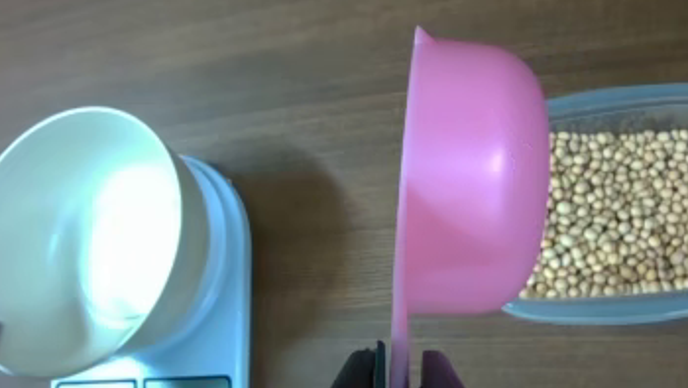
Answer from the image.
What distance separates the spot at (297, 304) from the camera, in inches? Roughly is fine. 18 inches
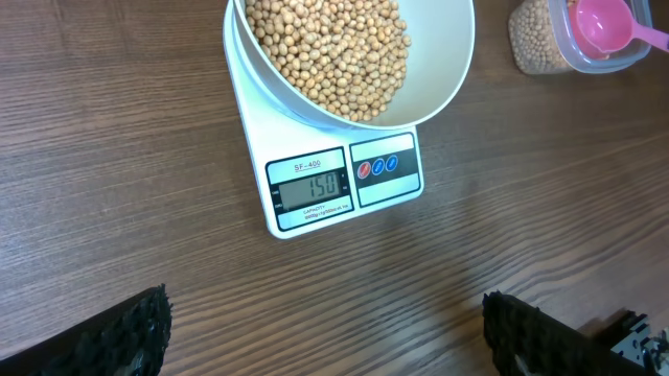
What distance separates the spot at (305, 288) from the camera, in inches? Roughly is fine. 11 inches
